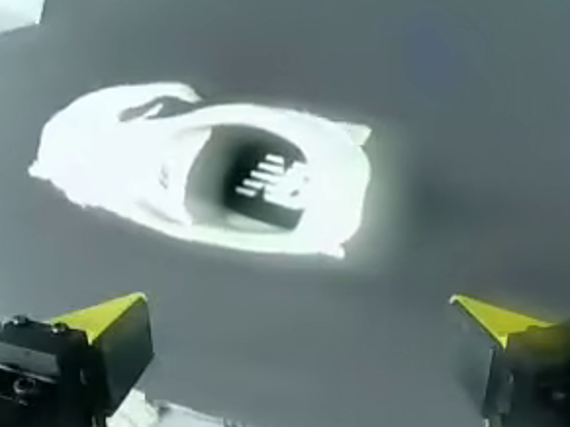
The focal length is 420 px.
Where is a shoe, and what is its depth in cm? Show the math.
Pixel: (236, 177)
Edge pixels: (185, 240), (215, 104)
Size in pixels = √((215 - 185)² + (240 - 104)²) = 139 px
True size ≈ 8.2 cm
Distance = focal length · true size / size in pixels = 420 · 8.2 / 139 = 24.8 cm
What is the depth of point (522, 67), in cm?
26.1
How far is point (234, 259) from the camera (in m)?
0.31
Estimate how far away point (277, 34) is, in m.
0.31
